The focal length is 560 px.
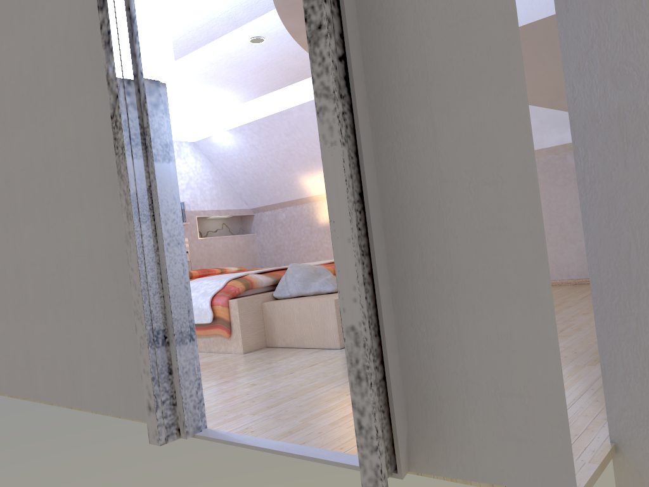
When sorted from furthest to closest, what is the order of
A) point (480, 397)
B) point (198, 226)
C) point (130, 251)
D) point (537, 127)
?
point (198, 226), point (537, 127), point (130, 251), point (480, 397)

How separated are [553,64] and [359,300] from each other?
4091 millimetres

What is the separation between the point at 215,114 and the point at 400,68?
5607mm

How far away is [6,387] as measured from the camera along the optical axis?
10.8 feet

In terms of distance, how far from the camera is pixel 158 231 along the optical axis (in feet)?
6.72

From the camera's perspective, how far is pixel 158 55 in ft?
6.93

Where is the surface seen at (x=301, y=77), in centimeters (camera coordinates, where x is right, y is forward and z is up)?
(-24, 572, 169)

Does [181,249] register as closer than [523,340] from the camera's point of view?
No

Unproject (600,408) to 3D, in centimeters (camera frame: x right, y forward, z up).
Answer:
(89, 181, -53)

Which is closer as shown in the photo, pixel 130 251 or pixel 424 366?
pixel 424 366

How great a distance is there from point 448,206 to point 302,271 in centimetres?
272

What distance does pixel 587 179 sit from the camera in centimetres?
151

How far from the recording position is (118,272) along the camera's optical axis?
2.41 metres

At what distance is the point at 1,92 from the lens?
3046 millimetres

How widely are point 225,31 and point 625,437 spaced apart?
154 inches

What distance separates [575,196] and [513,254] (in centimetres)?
438

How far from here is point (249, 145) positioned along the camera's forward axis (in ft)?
22.7

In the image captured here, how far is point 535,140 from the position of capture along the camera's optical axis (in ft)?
17.3

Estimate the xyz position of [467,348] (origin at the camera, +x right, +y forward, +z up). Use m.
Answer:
(0.35, 1.39, -0.26)

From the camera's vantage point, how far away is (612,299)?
1495mm

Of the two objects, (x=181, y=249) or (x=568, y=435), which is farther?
(x=181, y=249)

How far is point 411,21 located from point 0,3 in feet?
8.46

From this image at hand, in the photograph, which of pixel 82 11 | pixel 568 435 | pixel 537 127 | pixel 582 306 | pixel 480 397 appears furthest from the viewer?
pixel 537 127
